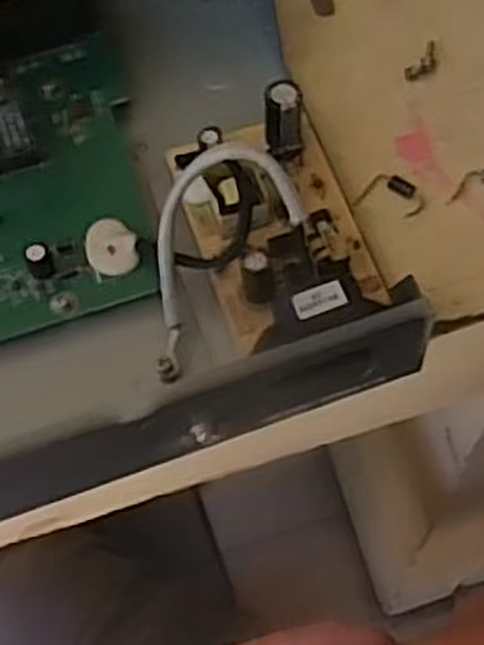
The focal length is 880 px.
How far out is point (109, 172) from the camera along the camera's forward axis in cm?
30.9

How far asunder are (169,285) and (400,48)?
5.36 inches

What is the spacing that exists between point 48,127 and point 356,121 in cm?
10.8

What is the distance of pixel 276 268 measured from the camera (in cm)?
28.7

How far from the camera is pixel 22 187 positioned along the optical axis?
0.306m

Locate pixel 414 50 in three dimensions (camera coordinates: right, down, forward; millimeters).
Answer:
(66, -104, 332)

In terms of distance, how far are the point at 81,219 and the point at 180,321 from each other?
0.165 feet

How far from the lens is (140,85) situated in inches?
12.85

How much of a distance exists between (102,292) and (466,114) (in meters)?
0.147

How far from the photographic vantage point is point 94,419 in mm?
234

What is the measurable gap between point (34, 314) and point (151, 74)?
0.103m

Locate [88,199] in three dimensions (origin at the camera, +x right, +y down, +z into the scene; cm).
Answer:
(-5.1, -4.1, 30.4)

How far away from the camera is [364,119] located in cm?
32.1

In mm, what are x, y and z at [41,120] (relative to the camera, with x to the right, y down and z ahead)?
(-68, -70, 315)

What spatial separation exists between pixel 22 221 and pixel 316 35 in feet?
0.433

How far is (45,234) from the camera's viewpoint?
297 millimetres

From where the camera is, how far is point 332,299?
255 mm

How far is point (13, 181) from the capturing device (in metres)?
0.308
